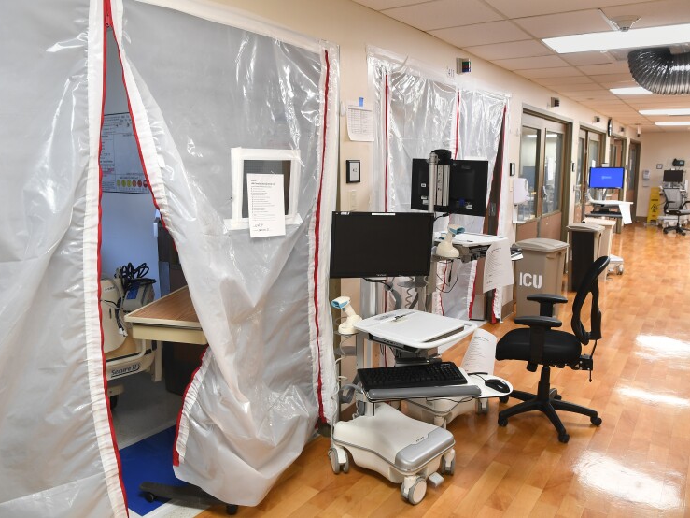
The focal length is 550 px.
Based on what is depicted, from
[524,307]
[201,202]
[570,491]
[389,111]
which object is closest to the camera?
[201,202]

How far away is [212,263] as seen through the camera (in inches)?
82.2

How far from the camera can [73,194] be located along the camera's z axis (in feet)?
5.41

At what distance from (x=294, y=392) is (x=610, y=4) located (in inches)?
109

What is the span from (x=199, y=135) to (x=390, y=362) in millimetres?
2094

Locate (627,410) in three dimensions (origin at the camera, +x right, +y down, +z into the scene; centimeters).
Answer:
(170, 91, 335)

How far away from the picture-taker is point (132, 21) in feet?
5.95

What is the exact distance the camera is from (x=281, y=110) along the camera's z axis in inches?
97.6

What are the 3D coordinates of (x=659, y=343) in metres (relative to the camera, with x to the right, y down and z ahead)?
(2.57, 0.69, 4.57)

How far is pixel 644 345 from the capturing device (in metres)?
4.51

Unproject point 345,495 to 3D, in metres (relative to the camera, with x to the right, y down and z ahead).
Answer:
(0.00, 1.07, 2.49)

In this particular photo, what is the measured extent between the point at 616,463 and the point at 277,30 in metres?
2.63

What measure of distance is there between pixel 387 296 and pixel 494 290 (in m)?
1.76

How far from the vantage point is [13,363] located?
1.58 metres

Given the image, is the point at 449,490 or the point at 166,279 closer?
the point at 449,490

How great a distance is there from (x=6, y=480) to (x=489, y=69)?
4.51 meters

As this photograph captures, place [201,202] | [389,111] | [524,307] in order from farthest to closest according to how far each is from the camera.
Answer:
[524,307] > [389,111] > [201,202]

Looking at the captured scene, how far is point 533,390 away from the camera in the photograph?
364 centimetres

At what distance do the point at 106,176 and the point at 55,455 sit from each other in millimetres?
2762

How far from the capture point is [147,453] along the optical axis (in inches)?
110

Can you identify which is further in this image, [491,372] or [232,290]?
[491,372]

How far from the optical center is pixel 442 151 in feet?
10.6

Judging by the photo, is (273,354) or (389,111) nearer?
(273,354)
